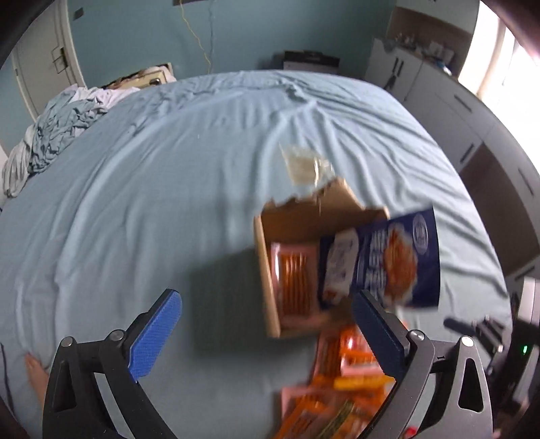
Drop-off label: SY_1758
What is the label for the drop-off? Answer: SY_1758
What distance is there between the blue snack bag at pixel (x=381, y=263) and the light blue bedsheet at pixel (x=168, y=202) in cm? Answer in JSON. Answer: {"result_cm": 32.6}
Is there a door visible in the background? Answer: Yes, at the upper left.
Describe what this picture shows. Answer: A gripper with dark fingers is held over a bed with a pale blue-grey sheet, where an open cardboard box and several colourful packets lie.
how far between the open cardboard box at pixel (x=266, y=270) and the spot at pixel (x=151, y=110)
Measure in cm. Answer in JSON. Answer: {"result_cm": 61.5}
